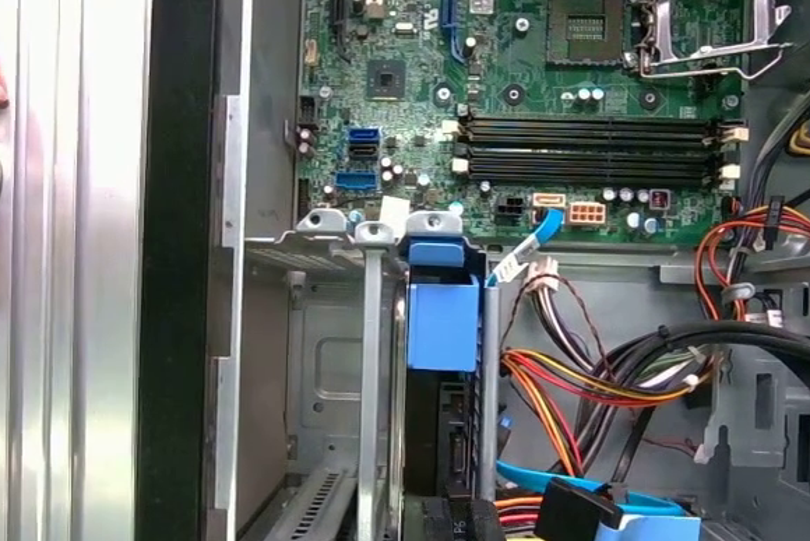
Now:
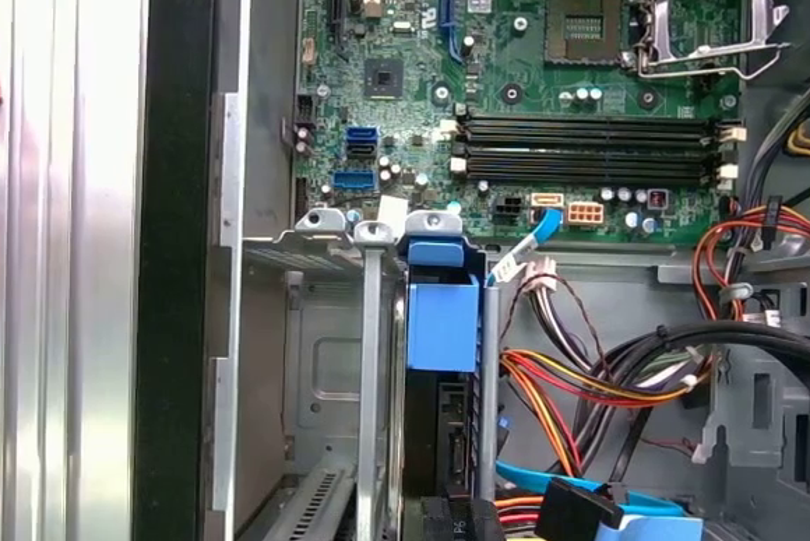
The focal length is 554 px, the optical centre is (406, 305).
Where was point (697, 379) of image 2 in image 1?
[699, 379]
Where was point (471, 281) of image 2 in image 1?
[471, 281]
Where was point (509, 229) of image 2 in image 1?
[511, 230]
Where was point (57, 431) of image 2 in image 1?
[62, 430]
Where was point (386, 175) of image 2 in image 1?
[388, 176]
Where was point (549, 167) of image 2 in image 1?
[551, 167]
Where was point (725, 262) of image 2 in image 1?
[727, 262]
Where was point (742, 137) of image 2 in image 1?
[744, 137]
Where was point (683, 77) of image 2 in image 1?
[685, 77]
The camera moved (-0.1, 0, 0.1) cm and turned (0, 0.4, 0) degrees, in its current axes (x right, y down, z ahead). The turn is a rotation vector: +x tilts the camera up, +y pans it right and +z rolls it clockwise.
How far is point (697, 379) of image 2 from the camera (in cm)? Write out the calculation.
In image 1: (699, 379)
Lens distortion: small
Corrected for the turn = (699, 379) rotated by (0, -0.4, 0) degrees = (694, 379)
Shift in x = 694 - 697 = -3 px, too small to triangulate
Depth ≈ 26.4 cm
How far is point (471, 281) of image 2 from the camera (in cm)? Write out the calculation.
In image 1: (471, 281)
Lens distortion: small
Corrected for the turn = (471, 281) rotated by (0, -0.4, 0) degrees = (467, 281)
Shift in x = 467 - 471 = -4 px, too small to triangulate
Depth ≈ 17.3 cm
